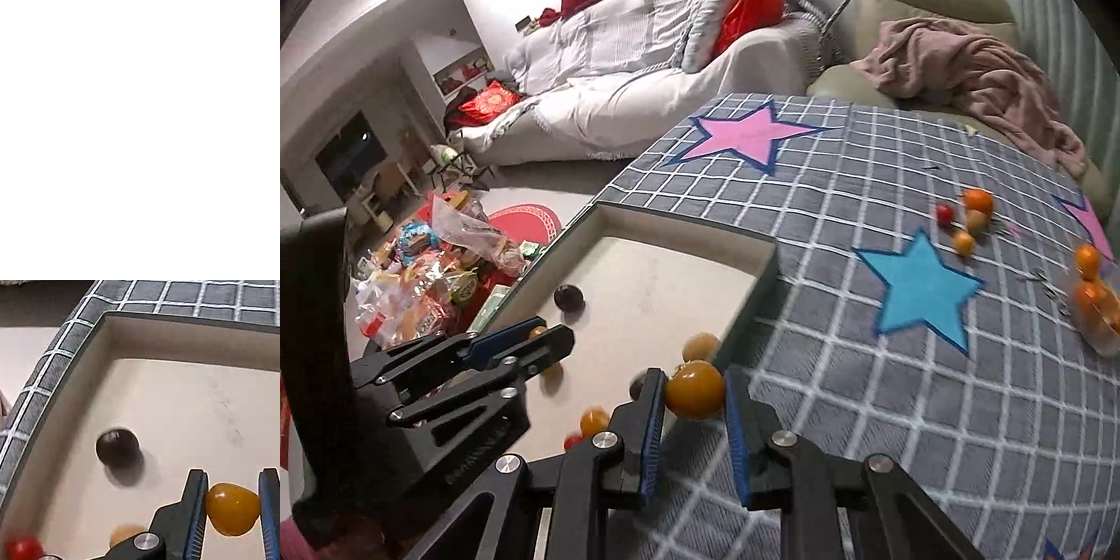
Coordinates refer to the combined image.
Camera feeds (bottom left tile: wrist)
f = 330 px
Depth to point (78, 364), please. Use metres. Estimated at 0.242 metres.
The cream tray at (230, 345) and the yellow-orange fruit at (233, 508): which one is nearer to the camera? The yellow-orange fruit is nearer.
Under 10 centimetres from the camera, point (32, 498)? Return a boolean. false
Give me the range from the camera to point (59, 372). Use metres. Approximately 0.273 metres.
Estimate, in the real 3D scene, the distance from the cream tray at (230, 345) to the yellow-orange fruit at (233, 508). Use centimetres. The distance is about 16.4 centimetres.
